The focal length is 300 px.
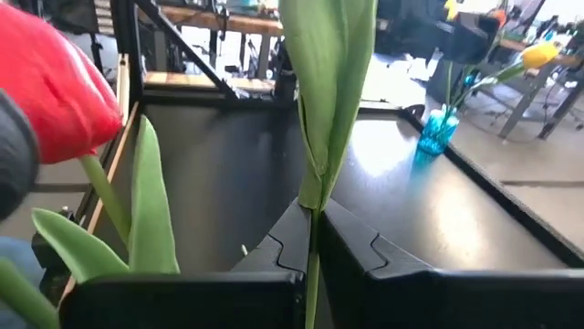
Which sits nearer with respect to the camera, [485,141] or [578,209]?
[578,209]

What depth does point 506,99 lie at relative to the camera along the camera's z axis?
10.398 feet

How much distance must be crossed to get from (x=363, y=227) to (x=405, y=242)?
16.57 inches

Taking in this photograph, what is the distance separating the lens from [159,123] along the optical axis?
61.4 cm

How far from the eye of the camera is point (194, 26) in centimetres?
151.4

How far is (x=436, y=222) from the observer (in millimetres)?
507

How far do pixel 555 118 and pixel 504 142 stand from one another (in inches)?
26.48

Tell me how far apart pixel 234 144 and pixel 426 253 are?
391 mm

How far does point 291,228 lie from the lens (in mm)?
78

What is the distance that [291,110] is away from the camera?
30.42 inches

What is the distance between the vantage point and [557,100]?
2957mm

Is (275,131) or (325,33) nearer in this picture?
(325,33)

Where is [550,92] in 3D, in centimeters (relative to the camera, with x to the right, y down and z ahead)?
(263.7, -69.9, 297.2)

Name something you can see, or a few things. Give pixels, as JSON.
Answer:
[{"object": "green stem", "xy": [313, 247]}]

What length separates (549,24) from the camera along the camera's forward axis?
3141 millimetres

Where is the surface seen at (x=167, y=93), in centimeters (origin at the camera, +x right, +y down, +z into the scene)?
(-28.7, -15.9, 69.0)

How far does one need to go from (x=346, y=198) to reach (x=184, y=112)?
40.7cm

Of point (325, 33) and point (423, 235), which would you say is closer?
point (325, 33)
